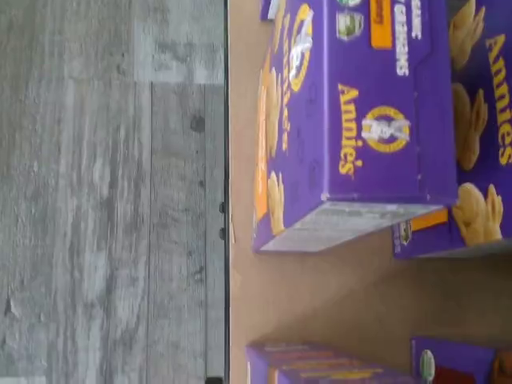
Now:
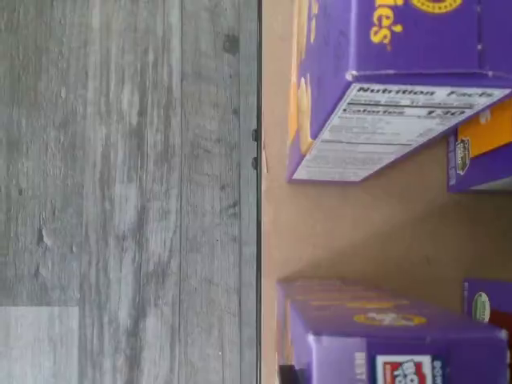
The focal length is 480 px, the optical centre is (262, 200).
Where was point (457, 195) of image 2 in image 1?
[402, 261]
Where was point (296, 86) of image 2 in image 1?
[265, 174]
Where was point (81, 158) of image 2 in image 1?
[51, 229]
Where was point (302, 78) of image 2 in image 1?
[273, 172]
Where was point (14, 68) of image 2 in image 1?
out of view
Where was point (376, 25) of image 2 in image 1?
[343, 160]
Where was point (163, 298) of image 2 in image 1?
[130, 365]
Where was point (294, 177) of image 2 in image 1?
[261, 249]
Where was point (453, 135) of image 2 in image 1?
hidden
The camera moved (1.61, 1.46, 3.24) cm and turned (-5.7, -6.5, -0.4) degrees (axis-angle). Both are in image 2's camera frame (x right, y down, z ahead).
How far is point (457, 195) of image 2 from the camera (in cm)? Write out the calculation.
Match in image 1: (402, 261)
Lens distortion: small
Without the rotation = (402, 261) rotated by (5.7, 6.5, 0.4) degrees = (462, 216)
Shift in y = 216 − 195 = 21 px
Pixels from centre = 216 − 200 = 16 px
Depth = (focal length × move down − pixels from centre × move ahead) / shift = (480 × 1.46 − 16 × 3.24) / 21 = (700.8 − 51.84) / 21 = 648.96 / 21 = 30.9 cm
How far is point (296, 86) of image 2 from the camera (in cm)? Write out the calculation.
Match in image 1: (265, 174)
Lens distortion: small
Without the rotation = (265, 174) rotated by (5.7, 6.5, 0.4) degrees = (320, 125)
Shift in y = 125 − 86 = 39 px
Pixels from centre = 125 − 200 = -75 px
Depth = (focal length × move down − pixels from centre × move ahead) / shift = (480 × 1.46 − (-75) × 3.24) / 39 = (700.8 − (-243)) / 39 = 943.8 / 39 = 24.2 cm
